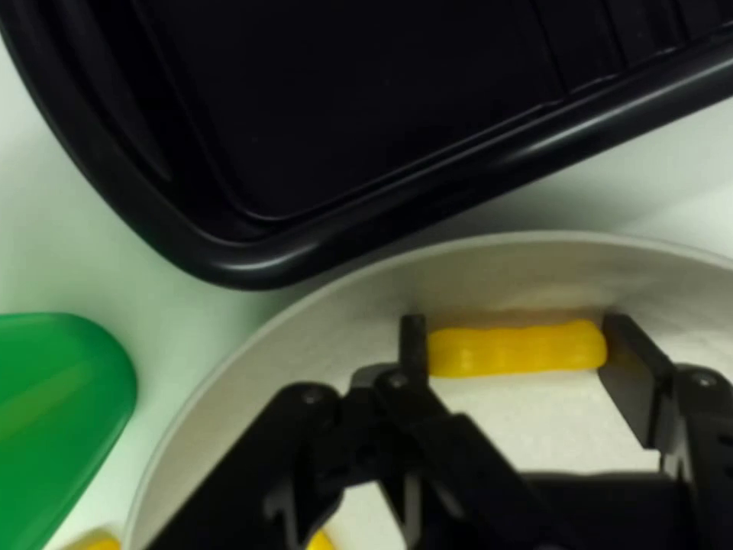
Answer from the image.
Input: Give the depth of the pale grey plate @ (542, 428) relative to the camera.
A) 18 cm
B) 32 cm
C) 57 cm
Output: A)
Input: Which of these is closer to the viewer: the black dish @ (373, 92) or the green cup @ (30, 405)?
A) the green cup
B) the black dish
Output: A)
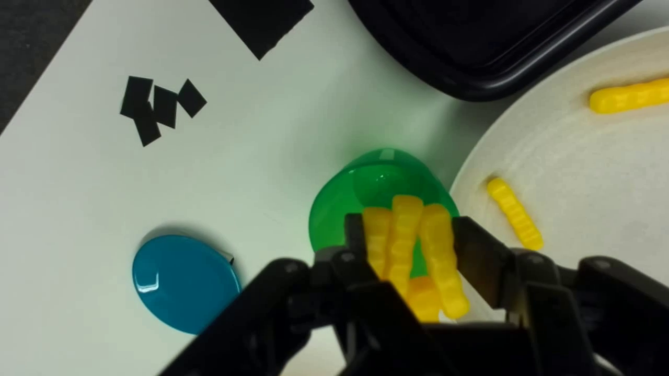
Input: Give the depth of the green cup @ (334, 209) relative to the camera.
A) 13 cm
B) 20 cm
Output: B)
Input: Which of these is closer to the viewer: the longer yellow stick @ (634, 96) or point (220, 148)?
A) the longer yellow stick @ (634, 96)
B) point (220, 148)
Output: A)
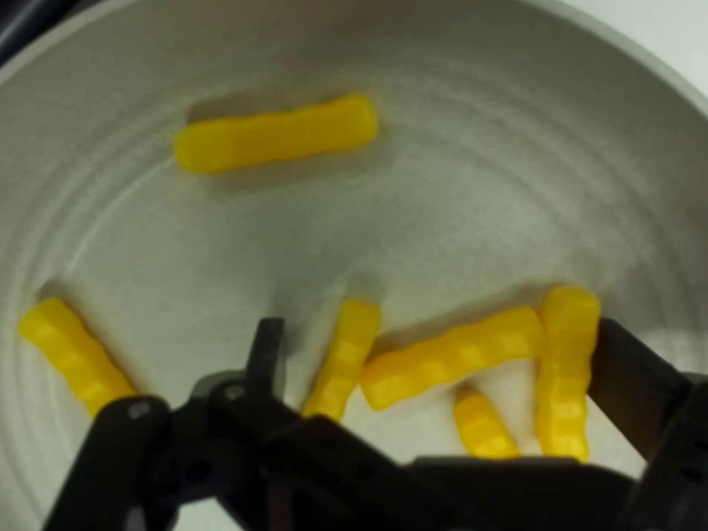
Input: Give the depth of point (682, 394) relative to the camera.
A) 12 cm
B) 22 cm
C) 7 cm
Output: A)
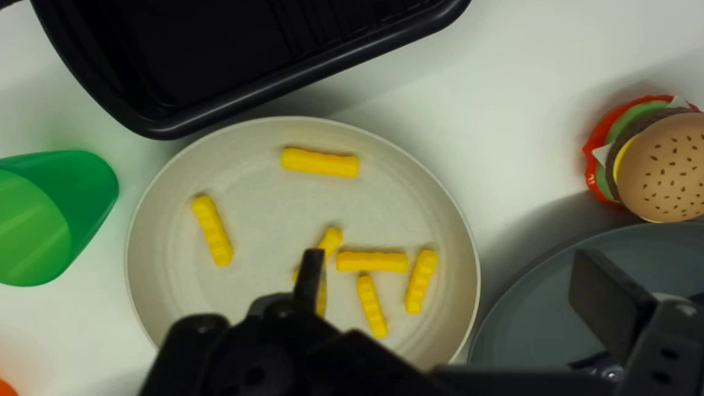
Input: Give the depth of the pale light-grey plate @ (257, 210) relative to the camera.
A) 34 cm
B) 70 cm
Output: A)
